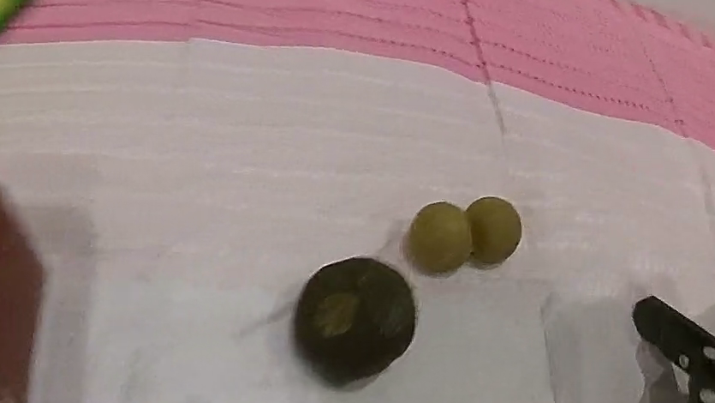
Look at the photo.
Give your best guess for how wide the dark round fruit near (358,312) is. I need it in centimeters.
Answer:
4.0 centimeters
